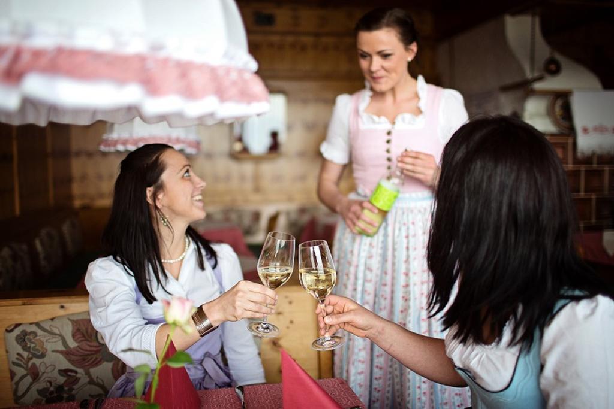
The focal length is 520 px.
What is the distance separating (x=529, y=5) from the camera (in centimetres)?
444

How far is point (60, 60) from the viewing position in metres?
0.56

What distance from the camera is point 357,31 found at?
205cm

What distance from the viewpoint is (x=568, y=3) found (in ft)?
14.3

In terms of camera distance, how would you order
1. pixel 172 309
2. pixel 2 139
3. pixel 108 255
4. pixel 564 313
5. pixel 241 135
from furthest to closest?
1. pixel 241 135
2. pixel 2 139
3. pixel 108 255
4. pixel 564 313
5. pixel 172 309

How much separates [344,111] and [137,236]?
1.03m

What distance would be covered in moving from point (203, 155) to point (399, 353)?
5290 mm

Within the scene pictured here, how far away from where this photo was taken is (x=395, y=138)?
82.6 inches

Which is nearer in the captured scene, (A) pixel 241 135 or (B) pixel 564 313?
(B) pixel 564 313

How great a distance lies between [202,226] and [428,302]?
4.02 metres

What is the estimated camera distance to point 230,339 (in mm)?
1836

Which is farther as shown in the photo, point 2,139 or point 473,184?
point 2,139

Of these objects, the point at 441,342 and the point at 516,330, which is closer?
the point at 516,330

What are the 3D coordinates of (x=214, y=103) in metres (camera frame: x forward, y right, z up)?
(0.66, -0.12, 0.13)

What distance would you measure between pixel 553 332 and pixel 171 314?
0.69 m

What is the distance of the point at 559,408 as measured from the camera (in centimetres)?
98

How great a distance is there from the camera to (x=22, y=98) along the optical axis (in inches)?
33.7

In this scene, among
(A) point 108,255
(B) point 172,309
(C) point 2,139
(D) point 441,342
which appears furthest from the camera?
(C) point 2,139

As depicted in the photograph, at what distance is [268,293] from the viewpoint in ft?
4.21

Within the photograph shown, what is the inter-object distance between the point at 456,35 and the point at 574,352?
5.86 metres

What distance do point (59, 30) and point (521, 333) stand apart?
3.04ft

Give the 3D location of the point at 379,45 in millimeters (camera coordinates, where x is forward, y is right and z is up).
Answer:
(2002, 276, 606)

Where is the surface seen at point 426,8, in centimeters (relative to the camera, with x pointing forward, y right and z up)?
(653, 149, 245)
